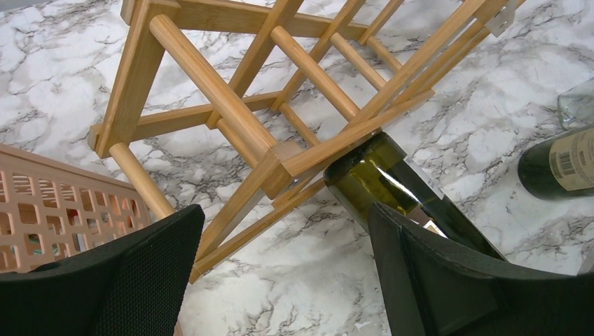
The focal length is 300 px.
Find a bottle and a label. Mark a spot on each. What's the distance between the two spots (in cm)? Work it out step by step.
Bottle: pixel (555, 164), depth ≈ 32.5 cm
Label: pixel (572, 148), depth ≈ 30.6 cm
Gap in the image plane ≈ 1.6 cm
Depth gap = 32.5 - 30.6 = 1.9 cm
Distance = sqrt(gap in the image plane^2 + depth gap^2) = sqrt(1.6^2 + 1.9^2) = 2.5 cm
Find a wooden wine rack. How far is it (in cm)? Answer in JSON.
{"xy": [285, 164], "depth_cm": 13.3}
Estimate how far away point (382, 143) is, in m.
0.26
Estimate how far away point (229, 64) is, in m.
0.41
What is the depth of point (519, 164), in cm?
38.2
